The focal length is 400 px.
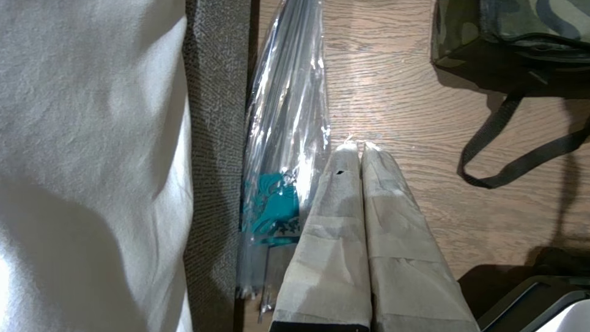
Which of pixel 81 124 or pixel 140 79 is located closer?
pixel 81 124

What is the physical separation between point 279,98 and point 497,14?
0.982 feet

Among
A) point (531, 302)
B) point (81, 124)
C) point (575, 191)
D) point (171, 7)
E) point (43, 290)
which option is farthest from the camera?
point (575, 191)

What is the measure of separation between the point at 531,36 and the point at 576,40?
0.170 feet

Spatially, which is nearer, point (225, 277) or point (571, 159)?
point (225, 277)

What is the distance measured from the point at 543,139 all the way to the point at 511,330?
345mm

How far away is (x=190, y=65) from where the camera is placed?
1.007 ft

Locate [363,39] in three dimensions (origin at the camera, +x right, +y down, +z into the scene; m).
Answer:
(0.107, -0.197, 0.612)

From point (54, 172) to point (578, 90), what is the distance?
654mm

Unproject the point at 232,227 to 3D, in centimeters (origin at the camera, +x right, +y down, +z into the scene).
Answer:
(-7.3, 7.2, 46.7)

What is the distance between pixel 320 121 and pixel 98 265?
0.441 metres

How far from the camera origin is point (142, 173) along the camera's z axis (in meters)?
0.235

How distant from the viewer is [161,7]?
0.250 meters

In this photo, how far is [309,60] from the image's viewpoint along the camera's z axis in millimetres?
590

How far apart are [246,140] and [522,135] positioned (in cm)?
42.0

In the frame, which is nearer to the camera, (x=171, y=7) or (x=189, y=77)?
(x=171, y=7)

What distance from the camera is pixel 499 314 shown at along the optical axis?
399 millimetres

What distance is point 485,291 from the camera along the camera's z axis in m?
0.595

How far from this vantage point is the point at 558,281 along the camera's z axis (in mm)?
370

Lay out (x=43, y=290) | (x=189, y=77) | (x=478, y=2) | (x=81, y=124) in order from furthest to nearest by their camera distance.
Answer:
(x=478, y=2) → (x=189, y=77) → (x=81, y=124) → (x=43, y=290)

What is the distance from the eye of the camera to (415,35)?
60.5 cm

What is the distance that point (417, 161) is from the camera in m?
0.602

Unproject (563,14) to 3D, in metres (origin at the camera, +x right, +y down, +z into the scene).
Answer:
(0.297, -0.168, 0.418)
